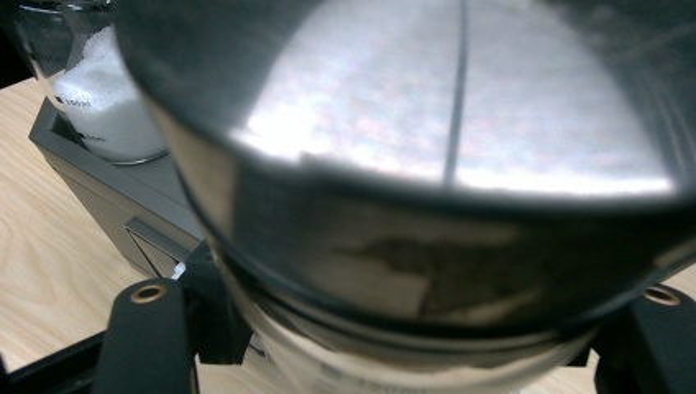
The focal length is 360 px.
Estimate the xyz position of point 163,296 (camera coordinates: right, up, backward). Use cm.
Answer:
(-3.3, -1.8, -6.3)

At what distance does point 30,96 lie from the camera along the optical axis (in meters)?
0.383

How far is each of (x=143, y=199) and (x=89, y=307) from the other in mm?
133

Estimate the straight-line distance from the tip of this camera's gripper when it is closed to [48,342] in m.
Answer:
0.252

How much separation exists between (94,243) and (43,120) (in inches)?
5.28

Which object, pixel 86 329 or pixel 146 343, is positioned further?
pixel 86 329

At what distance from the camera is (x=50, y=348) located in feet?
0.751

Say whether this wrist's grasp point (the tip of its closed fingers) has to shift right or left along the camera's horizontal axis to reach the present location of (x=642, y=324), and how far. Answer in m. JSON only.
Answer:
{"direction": "right", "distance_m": 0.041}

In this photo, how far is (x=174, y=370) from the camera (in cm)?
4.9

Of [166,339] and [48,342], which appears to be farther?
[48,342]

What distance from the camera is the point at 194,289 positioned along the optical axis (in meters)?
0.075

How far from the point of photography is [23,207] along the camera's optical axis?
0.293 m

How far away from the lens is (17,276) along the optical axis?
256mm

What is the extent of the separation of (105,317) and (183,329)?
243mm

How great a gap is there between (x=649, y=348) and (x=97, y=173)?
0.702 feet

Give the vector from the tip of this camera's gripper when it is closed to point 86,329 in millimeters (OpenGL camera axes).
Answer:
(-185, -83, -126)

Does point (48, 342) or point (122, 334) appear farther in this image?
point (48, 342)

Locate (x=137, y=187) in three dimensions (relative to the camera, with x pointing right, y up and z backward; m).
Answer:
(-0.105, 0.004, -0.178)

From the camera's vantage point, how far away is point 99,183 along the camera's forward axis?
0.178 meters

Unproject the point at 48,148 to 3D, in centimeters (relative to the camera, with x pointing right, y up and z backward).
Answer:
(-14.9, 2.4, -17.6)

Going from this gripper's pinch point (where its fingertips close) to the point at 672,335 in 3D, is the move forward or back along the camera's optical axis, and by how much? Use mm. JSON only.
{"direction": "back", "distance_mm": 55}

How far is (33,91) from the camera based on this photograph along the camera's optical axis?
389 millimetres

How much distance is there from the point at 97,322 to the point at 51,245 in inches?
3.24

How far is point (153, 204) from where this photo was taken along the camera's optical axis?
0.567ft

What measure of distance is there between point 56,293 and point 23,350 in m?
0.039
